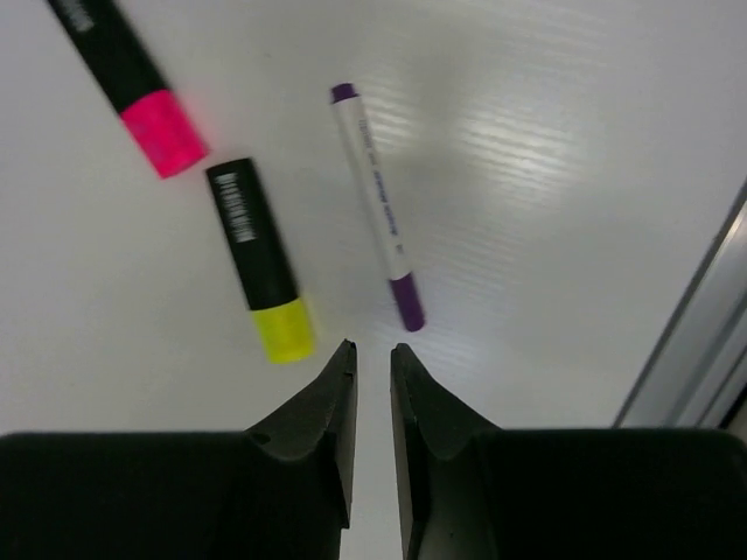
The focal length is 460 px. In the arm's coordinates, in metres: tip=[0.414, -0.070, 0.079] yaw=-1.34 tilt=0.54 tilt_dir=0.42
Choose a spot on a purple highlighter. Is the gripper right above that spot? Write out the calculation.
Purple highlighter: at (348, 107)
Where the gripper would land: (394, 274)
Error right in the image ≈ -0.021 m
Error up in the image ≈ 0.078 m
Image right, in the arm's axes = (cos(yaw), sin(yaw)) = (cos(-1.34), sin(-1.34)) = (0.229, -0.973)
Image up, in the arm's axes = (-sin(yaw), cos(yaw)) = (0.973, 0.229)
Move = error right * image right + error up * image up = -0.021 * (0.229, -0.973) + 0.078 * (0.973, 0.229) = (0.071, 0.038) m
Goal = tip + move = (0.414, -0.070) + (0.071, 0.038) = (0.485, -0.032) m
Distance to move = sqrt(0.071^2 + 0.038^2) = 0.081 m
Lined up (within 0.02 m)? 0.081 >= 0.02, so no
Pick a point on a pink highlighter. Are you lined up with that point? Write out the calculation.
Pink highlighter: at (141, 98)
Where the gripper would land: (394, 274)
Error right in the image ≈ -0.110 m
Error up in the image ≈ 0.083 m
Image right, in the arm's axes = (cos(yaw), sin(yaw)) = (cos(-1.34), sin(-1.34)) = (0.229, -0.973)
Image up, in the arm's axes = (-sin(yaw), cos(yaw)) = (0.973, 0.229)
Move = error right * image right + error up * image up = -0.110 * (0.229, -0.973) + 0.083 * (0.973, 0.229) = (0.056, 0.126) m
Goal = tip + move = (0.414, -0.070) + (0.056, 0.126) = (0.470, 0.056) m
Distance to move = sqrt(0.056^2 + 0.126^2) = 0.138 m
Lined up (within 0.02 m)? 0.138 >= 0.02, so no
